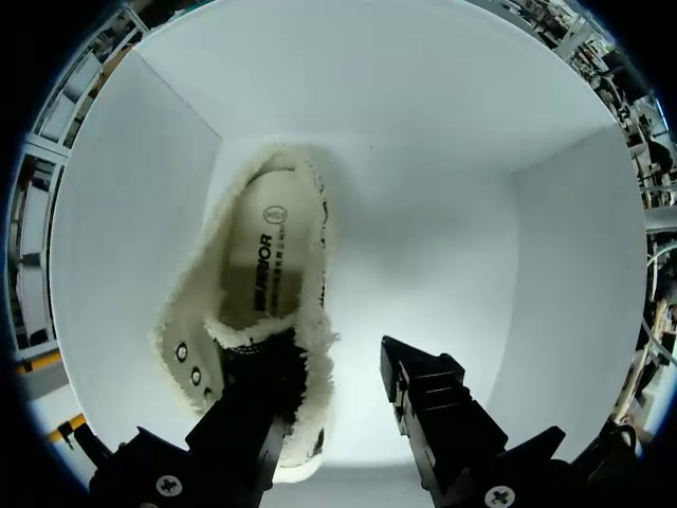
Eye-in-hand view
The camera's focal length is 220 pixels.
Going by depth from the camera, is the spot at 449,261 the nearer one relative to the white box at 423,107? No
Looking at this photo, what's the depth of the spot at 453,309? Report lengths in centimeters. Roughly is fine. Looks like 17 cm.
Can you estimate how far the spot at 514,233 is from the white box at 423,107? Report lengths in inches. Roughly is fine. I'd say 6 in.
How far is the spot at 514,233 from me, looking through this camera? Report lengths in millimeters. About 167 mm.
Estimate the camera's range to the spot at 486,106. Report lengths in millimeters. It's about 93 mm away.
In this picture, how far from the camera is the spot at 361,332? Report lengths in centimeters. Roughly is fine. About 16 cm from the camera.
